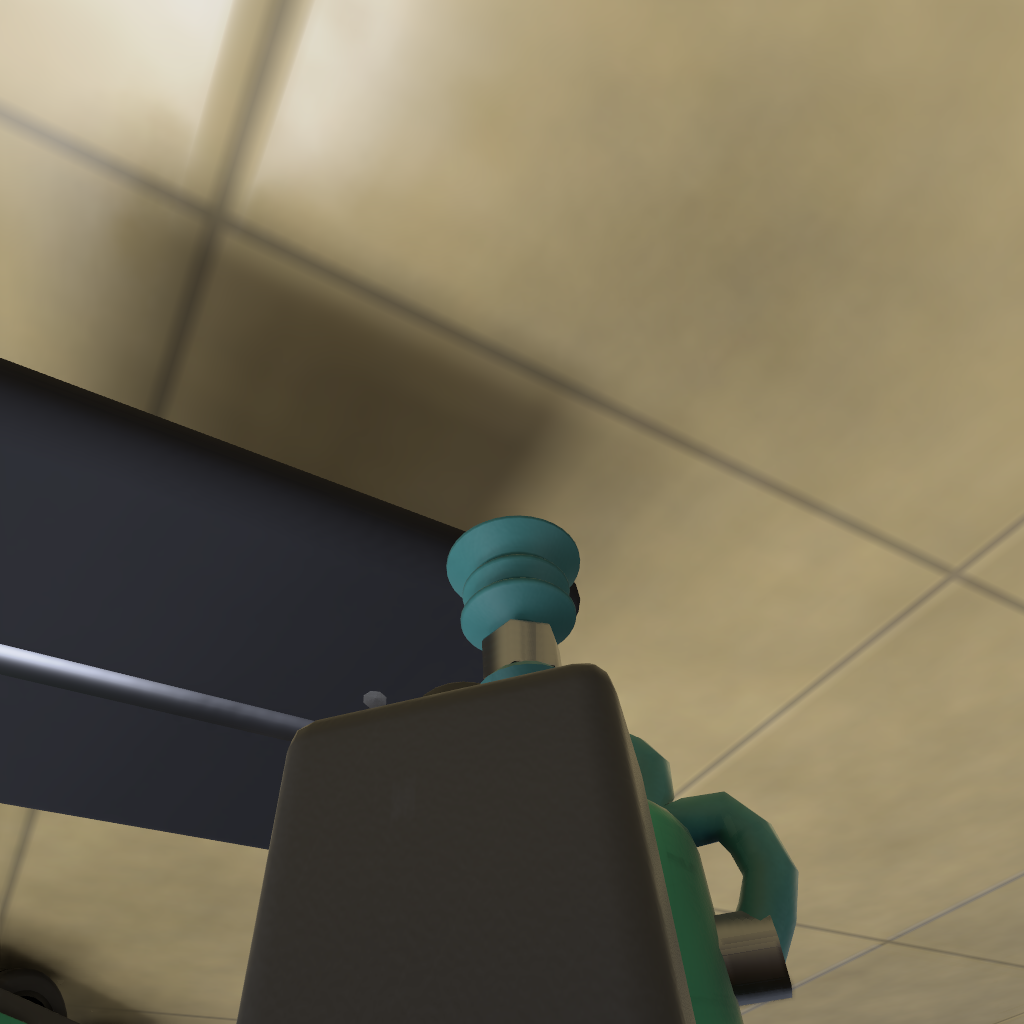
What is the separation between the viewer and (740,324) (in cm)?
36.5

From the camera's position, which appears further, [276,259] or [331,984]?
[276,259]

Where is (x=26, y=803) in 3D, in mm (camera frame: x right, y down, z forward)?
(-211, 126, 314)

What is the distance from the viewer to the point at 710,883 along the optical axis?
78.8 cm

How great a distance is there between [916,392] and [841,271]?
0.094 metres

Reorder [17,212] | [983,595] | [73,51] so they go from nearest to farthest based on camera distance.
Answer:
[73,51]
[17,212]
[983,595]

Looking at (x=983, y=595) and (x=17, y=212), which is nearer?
(x=17, y=212)

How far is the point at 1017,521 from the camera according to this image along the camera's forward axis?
1.539 ft

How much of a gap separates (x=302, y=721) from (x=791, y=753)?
48.7 cm

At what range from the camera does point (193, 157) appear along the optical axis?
29.9 centimetres

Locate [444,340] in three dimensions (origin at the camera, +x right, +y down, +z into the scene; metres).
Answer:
(-0.034, -0.085, 0.359)

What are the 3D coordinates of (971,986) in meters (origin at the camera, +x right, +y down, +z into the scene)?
(0.692, 0.715, 1.089)

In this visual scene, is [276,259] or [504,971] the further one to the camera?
[276,259]

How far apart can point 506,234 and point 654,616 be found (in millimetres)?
283

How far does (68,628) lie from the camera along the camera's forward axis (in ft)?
0.822

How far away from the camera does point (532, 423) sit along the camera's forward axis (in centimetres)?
39.4

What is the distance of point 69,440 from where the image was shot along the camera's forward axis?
8.19 inches

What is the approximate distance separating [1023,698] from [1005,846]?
0.971 ft

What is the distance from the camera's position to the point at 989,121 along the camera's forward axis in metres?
0.313

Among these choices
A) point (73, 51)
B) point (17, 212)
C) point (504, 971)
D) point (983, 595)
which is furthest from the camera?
point (983, 595)

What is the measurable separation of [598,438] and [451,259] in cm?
12.8

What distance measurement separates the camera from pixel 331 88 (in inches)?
11.30

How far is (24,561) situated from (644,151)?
0.931ft
